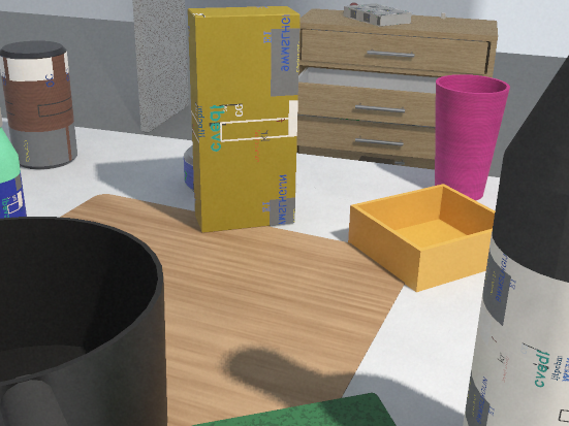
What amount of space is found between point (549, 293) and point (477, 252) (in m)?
0.298

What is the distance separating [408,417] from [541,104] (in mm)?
222

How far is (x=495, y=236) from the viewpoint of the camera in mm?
320

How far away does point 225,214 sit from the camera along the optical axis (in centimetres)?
65.3

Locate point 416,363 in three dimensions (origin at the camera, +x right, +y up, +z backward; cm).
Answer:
(8.7, -9.9, -48.9)

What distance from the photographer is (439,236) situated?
65.2cm

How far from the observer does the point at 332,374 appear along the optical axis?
475 mm

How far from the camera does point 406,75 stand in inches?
93.95

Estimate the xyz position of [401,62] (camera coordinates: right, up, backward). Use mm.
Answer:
(361, 467, -2304)

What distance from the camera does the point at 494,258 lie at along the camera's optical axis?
1.050 feet

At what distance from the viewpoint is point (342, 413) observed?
397mm

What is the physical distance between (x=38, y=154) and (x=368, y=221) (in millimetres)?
367

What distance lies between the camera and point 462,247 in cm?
57.8

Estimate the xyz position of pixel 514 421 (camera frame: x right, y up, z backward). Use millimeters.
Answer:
(101, -92, -326)

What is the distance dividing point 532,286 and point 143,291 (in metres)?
0.231

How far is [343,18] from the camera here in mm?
2427
